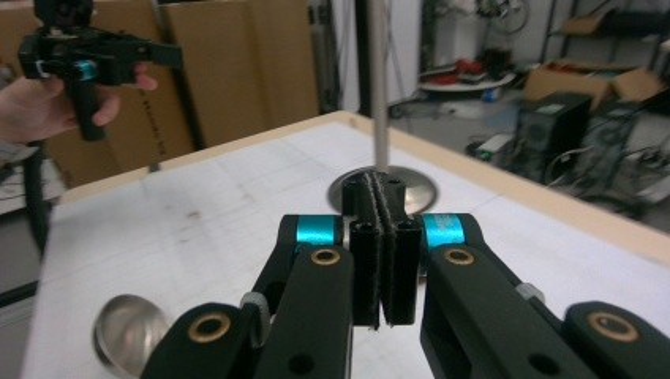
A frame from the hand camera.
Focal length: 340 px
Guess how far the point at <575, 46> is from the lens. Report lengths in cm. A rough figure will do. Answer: 275
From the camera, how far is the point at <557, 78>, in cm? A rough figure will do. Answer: 228
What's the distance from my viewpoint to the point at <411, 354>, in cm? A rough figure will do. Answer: 26
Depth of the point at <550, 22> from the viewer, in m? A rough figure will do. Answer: 2.74
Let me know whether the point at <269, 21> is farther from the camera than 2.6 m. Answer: no
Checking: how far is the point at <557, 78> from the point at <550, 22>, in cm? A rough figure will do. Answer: 80
